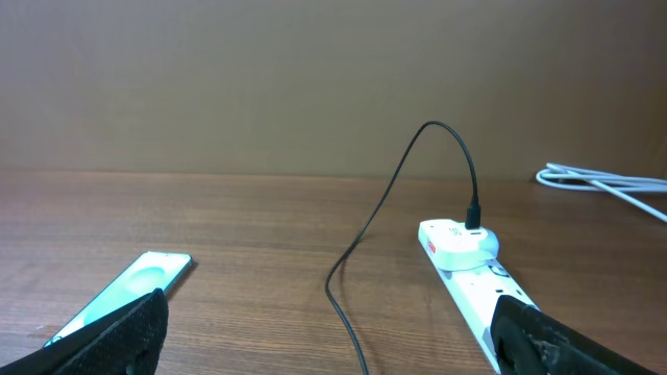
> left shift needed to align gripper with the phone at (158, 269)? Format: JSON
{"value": true}
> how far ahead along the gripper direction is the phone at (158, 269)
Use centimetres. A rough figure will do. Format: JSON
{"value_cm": 24}
